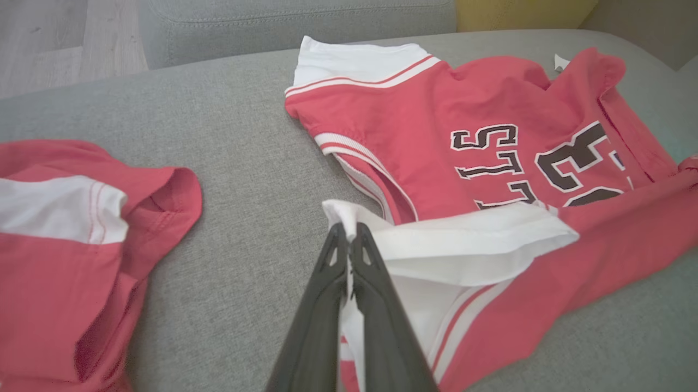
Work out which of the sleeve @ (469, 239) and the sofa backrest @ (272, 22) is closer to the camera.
The sleeve sits closer.
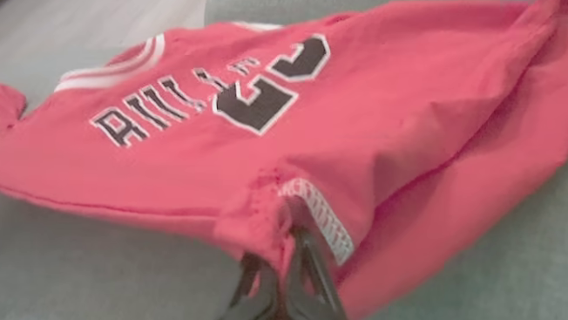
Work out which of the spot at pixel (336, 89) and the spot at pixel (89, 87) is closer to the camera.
The spot at pixel (336, 89) sits closer.
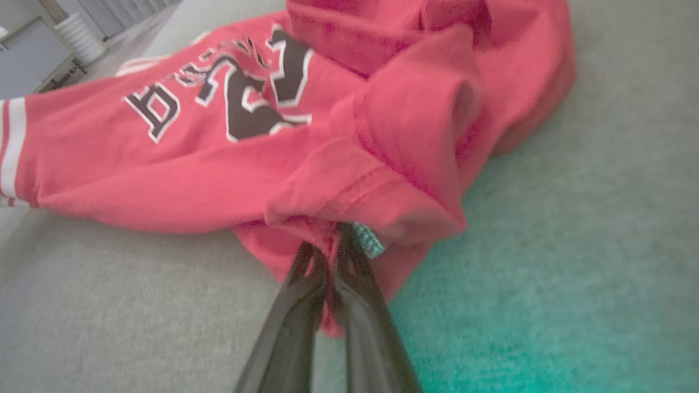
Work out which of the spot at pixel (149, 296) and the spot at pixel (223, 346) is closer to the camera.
The spot at pixel (223, 346) sits closer.
